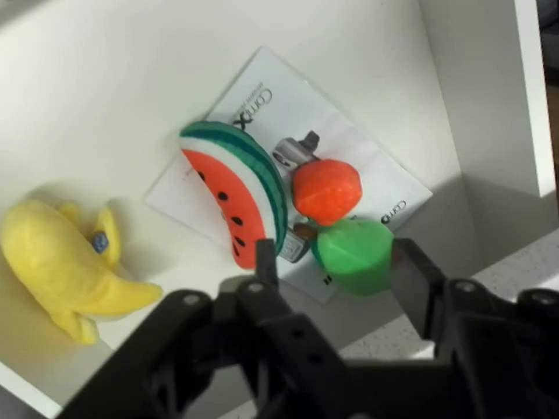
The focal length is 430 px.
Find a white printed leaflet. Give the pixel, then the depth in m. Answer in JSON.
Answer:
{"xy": [312, 123], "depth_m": 0.334}

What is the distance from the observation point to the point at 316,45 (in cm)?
31.1

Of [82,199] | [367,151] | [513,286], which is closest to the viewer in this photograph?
[513,286]

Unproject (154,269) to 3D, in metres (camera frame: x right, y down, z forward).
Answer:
(-0.107, 0.051, 0.356)

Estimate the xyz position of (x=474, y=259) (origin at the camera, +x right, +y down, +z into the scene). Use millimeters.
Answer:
(205, 53, 465)

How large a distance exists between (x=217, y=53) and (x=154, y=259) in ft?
0.566

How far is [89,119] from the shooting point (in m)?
0.289

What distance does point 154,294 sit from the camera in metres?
0.322

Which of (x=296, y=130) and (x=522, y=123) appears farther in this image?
(x=296, y=130)

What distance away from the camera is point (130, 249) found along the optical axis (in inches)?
13.52

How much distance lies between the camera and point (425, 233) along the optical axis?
16.78 inches

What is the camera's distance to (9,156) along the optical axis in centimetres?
28.5

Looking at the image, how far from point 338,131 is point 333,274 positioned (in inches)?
4.62

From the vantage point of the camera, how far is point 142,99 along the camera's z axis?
29.3 cm

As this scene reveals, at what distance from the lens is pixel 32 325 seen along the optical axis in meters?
0.302

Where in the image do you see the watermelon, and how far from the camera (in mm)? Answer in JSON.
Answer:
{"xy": [257, 189], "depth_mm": 296}

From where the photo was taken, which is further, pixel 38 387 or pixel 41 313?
pixel 41 313

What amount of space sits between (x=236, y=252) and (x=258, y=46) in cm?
15.6

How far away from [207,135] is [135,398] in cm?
22.4
